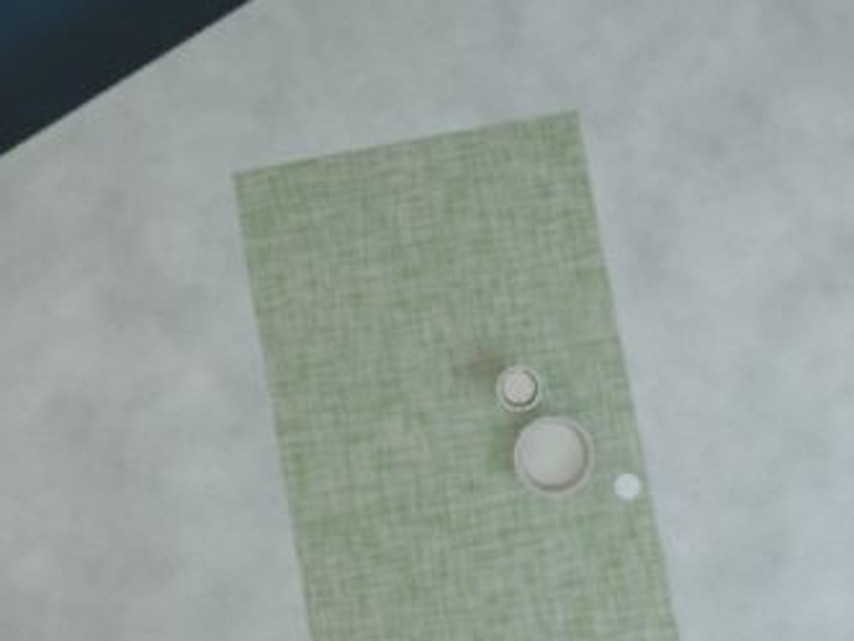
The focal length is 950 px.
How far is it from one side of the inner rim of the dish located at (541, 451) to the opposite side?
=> 5.5 cm
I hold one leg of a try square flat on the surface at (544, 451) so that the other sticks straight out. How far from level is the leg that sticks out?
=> 90°
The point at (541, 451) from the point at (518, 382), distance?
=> 5.6 cm
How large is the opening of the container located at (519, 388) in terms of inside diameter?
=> 2.8 cm
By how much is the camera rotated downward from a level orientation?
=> 84°
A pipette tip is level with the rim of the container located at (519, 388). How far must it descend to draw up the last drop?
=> 4.5 cm
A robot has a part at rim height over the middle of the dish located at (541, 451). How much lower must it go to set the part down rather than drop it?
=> 1.7 cm
